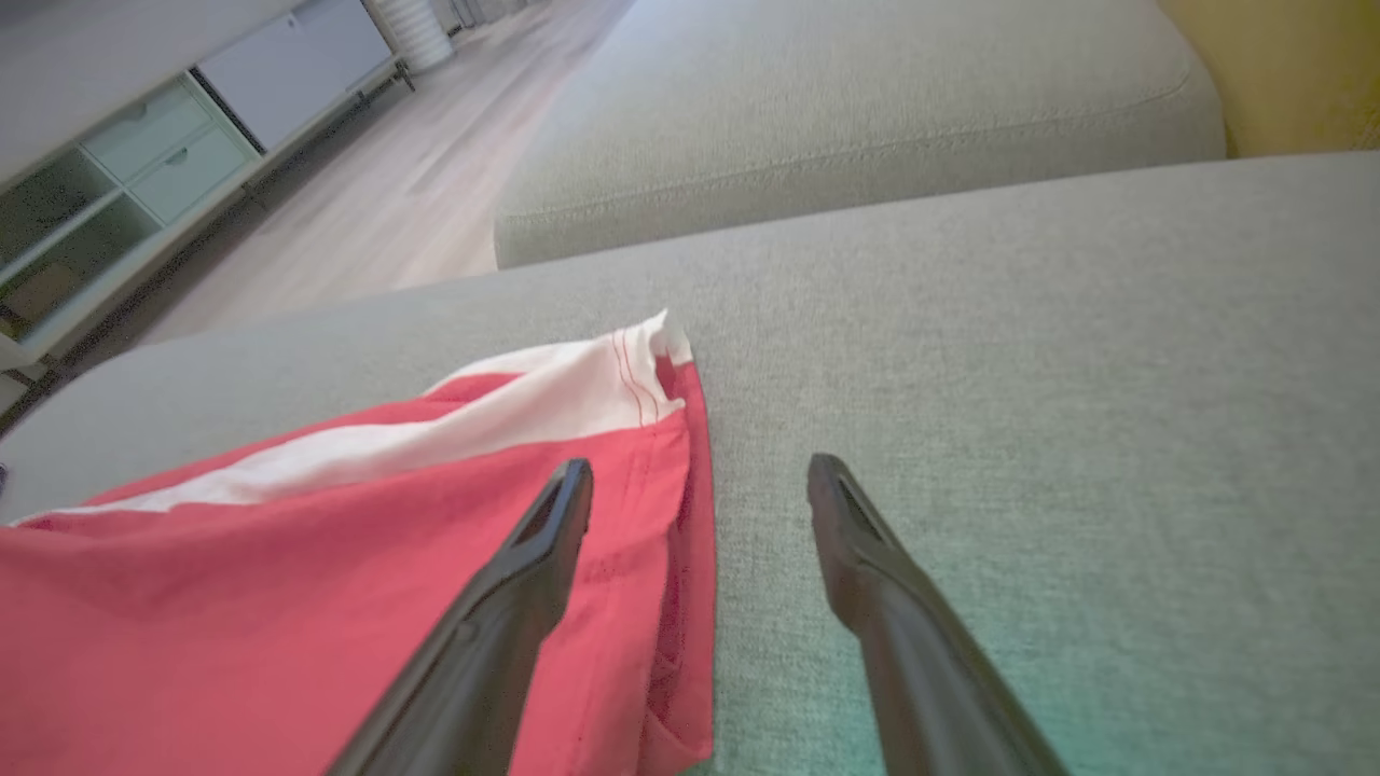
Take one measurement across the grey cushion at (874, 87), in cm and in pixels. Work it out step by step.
True size ≈ 49.0 cm
Edges: (535, 139), (1183, 40)
Size in pixels = sqrt((1183 - 535)^2 + (139 - 40)^2) = 656 px
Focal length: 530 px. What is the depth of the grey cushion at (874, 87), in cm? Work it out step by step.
Depth = focal length * true size / size in pixels = 530 * 49.0 / 656 = 39.6 cm
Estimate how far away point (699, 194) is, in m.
0.39
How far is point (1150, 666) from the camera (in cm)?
10.3
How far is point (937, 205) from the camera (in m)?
0.24
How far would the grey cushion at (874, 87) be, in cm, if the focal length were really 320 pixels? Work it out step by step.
Depth = focal length * true size / size in pixels = 320 * 49.0 / 656 = 23.9 cm
